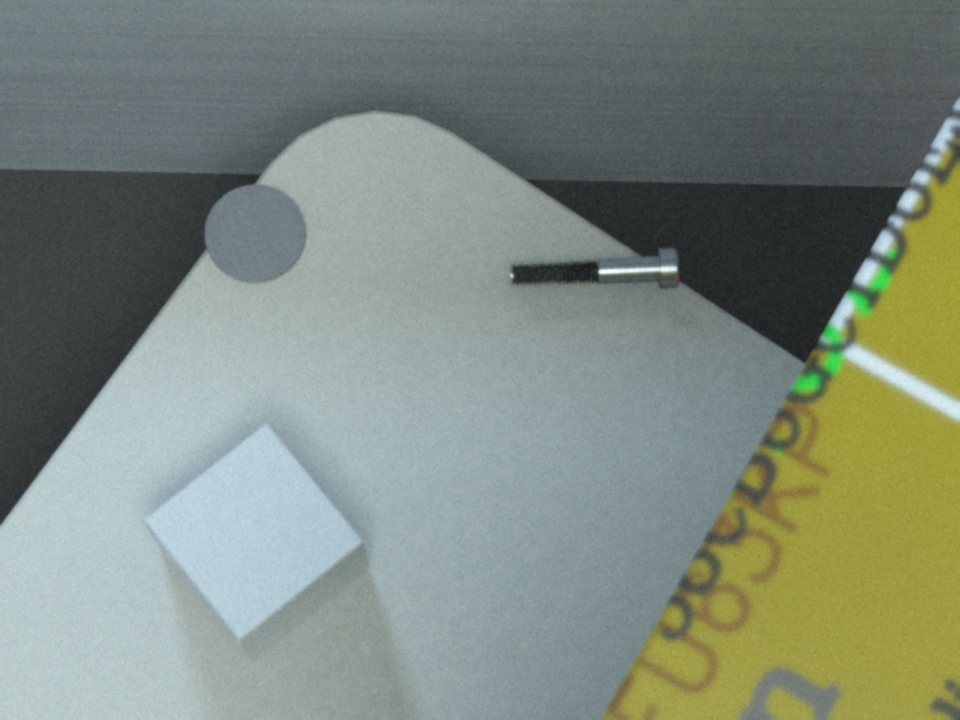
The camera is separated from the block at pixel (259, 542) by 57.4cm.
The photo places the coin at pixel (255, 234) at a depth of 62.3cm.
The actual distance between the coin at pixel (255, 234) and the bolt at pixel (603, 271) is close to 8.1cm.
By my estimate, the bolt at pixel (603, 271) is 61.6cm from the camera.
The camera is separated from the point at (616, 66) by 66.1cm.
